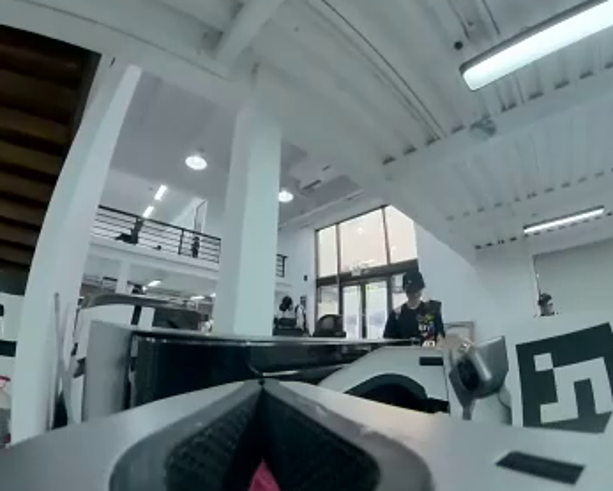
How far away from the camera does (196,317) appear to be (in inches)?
56.82

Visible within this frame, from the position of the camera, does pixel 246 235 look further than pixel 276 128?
No

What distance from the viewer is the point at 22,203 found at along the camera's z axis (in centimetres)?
151.9

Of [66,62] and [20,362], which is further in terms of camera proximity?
[66,62]

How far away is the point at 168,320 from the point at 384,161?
2.499 meters

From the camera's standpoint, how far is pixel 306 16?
4.402 ft

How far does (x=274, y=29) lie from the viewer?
1.409 meters

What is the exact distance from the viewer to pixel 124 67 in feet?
3.925

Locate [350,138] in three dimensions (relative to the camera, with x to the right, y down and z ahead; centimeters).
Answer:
(41.3, -95.7, 234.3)

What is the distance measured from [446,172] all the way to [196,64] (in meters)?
2.710

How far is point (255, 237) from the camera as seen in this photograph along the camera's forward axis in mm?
1330

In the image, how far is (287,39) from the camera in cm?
148.7

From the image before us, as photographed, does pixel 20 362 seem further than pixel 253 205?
No

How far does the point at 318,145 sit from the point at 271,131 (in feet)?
2.042

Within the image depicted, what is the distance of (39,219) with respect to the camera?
1.644 m

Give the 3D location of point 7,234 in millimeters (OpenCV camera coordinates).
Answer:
(-2682, -124, 1525)

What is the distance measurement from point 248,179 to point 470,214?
3715 millimetres
